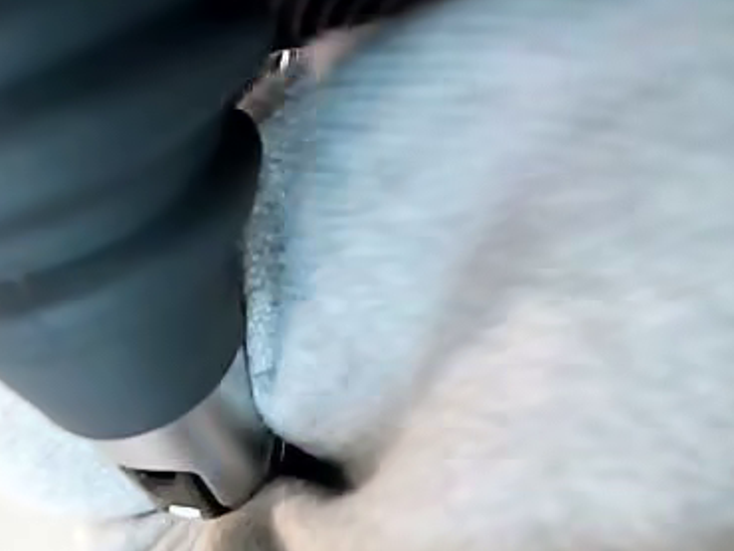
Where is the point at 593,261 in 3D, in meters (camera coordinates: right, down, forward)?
(0.024, -0.001, 0.067)

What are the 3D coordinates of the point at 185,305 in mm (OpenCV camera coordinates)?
(-19, 3, 63)

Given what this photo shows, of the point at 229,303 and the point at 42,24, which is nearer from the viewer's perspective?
the point at 42,24

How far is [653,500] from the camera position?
0.063 meters

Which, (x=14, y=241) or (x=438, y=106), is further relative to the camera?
(x=438, y=106)

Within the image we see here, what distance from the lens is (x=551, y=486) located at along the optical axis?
6.7 centimetres

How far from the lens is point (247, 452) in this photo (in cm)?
8.5

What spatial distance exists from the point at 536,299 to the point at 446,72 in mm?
28

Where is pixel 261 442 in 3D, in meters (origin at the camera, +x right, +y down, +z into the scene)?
(-0.016, 0.025, 0.087)

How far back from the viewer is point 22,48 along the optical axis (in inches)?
1.62

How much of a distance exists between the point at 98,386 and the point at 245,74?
0.037 meters

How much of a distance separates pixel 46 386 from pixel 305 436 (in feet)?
0.111

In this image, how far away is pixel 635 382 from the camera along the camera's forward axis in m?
0.065

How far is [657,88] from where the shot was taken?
2.54 inches

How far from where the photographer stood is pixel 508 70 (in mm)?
69

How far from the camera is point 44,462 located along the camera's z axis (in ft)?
0.299

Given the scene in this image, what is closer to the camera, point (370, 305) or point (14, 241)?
point (14, 241)

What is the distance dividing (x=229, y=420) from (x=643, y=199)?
2.14 inches

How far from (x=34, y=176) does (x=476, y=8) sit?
5.1 cm

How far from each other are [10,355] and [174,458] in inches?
1.11

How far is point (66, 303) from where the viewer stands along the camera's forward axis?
0.177 ft
